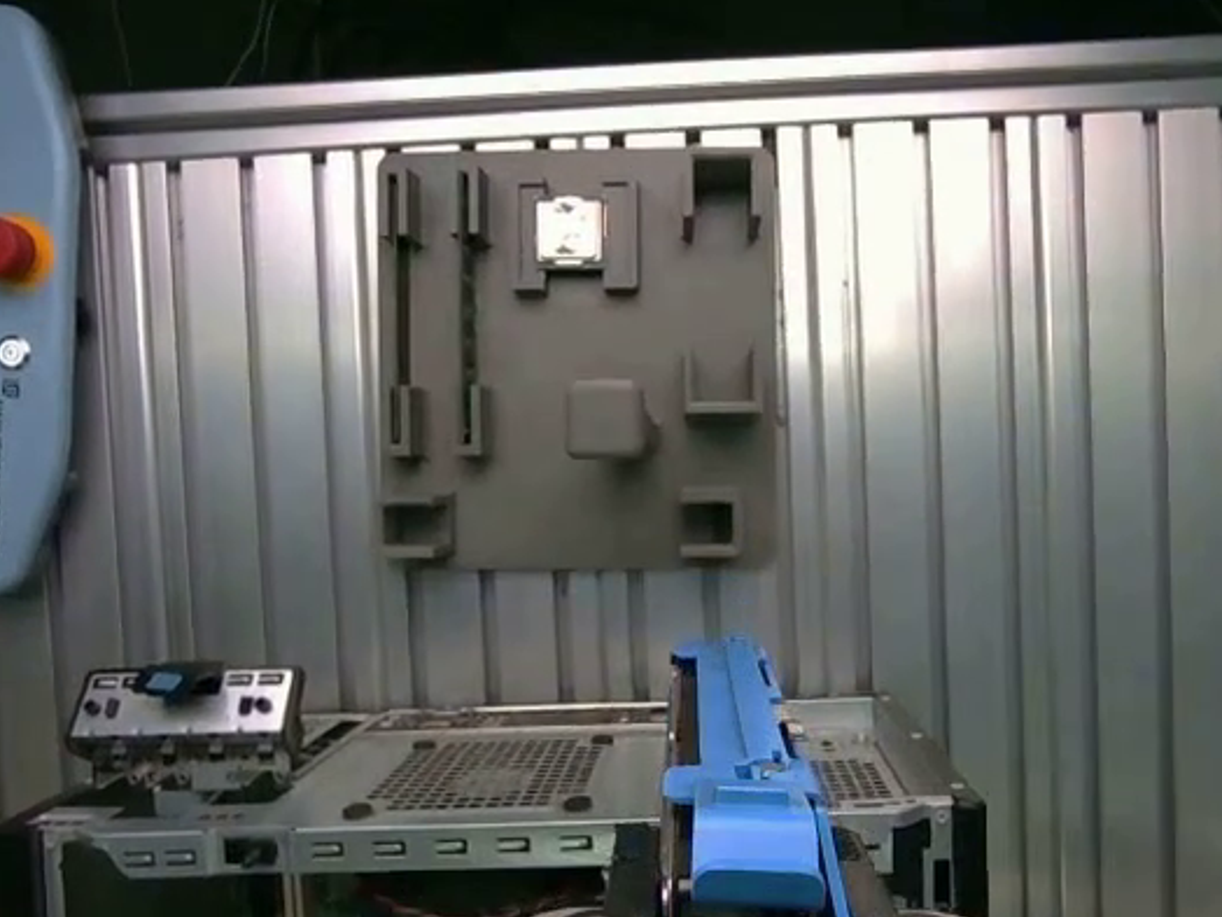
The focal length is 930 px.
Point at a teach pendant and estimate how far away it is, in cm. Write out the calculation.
Position in the image: (1, 290)
Edge pixels: (12, 8), (12, 589)
Size in pixels = 589 − 8 = 581 px
Actual size ≈ 29.1 cm
Distance from the camera = focal length × actual size / size in pixels = 930 × 29.1 / 581 = 46.6 cm
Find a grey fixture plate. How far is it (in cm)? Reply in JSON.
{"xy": [570, 360], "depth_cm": 48.3}
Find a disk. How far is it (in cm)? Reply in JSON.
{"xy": [731, 780], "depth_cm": 14.4}
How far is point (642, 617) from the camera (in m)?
0.49
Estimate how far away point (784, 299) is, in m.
0.49
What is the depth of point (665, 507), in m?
0.49
